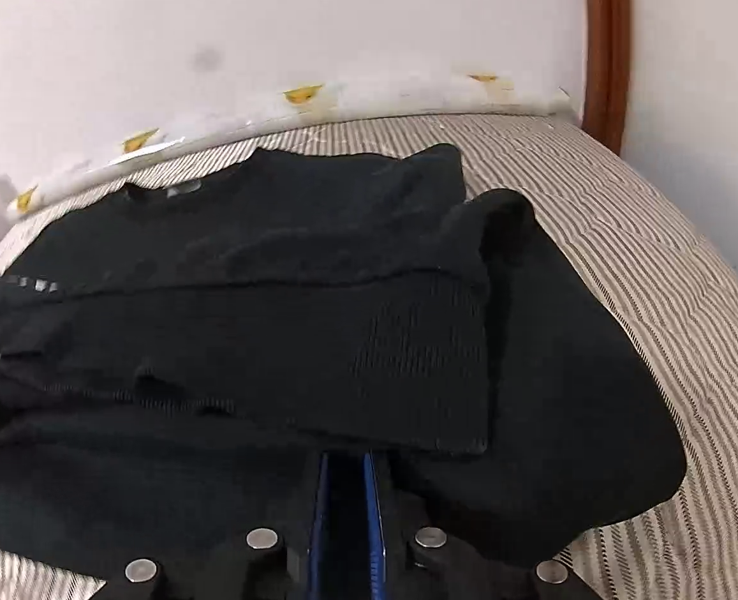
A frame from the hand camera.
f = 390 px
distance camera the point at [34, 447]
Approx. 130 millimetres
distance camera the point at [120, 585]
Approx. 48 millimetres
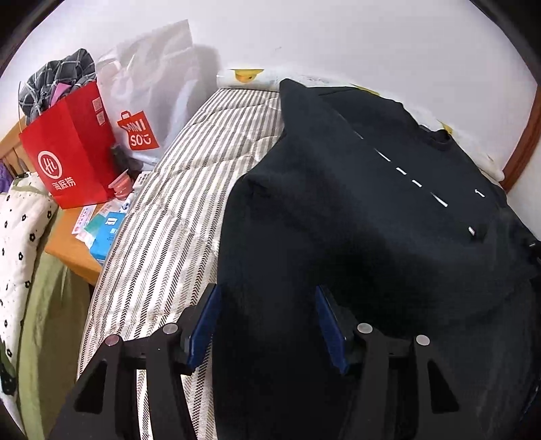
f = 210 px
distance camera the point at [108, 236]
Approx. 259 millimetres
distance camera the point at [403, 137]
Approx. 267 millimetres
